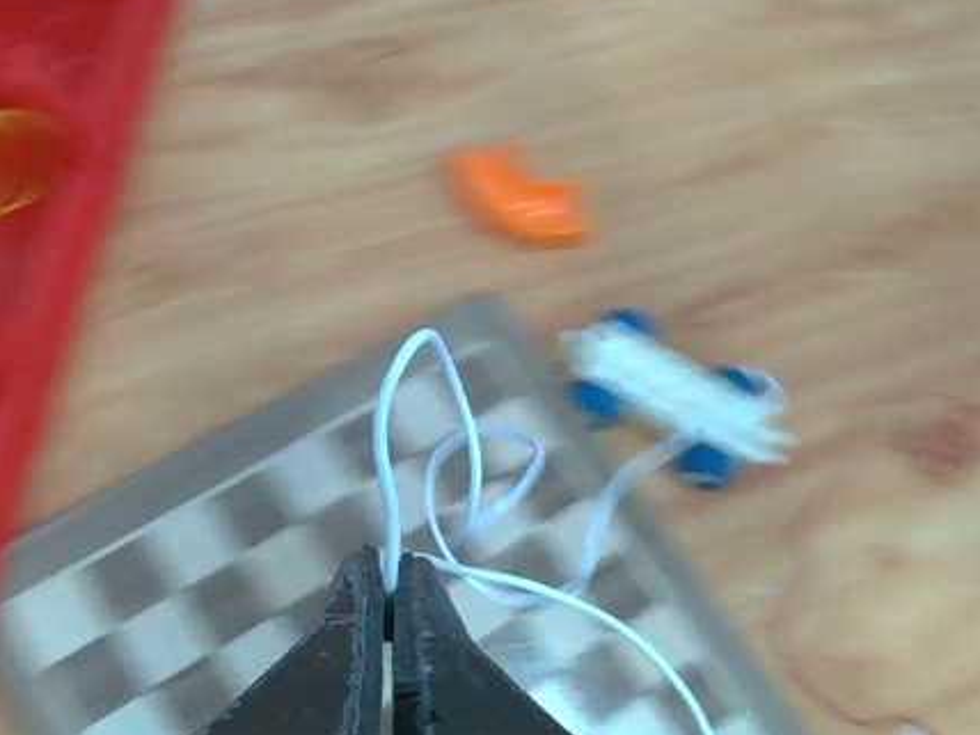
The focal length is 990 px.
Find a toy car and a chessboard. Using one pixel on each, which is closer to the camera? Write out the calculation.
Toy car: pixel (713, 406), depth ≈ 49.2 cm
Chessboard: pixel (168, 582), depth ≈ 42.5 cm
Depths: 42.5 < 49.2
Answer: chessboard
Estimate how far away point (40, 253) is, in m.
0.444
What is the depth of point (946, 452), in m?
0.540
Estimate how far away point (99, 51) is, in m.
0.521
